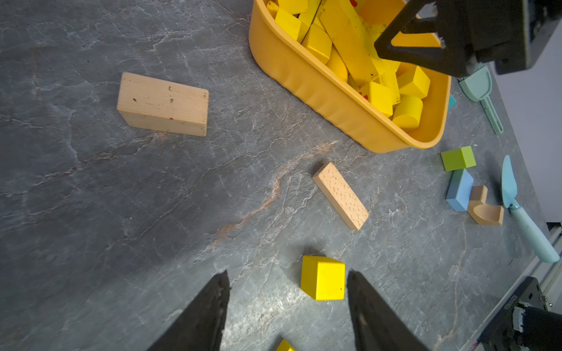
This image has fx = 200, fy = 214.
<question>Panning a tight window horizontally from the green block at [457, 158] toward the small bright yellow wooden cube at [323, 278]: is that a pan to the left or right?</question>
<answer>left</answer>
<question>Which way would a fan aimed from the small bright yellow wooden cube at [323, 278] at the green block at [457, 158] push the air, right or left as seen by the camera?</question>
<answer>right</answer>
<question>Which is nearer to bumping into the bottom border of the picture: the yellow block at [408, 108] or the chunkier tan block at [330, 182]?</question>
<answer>the chunkier tan block</answer>
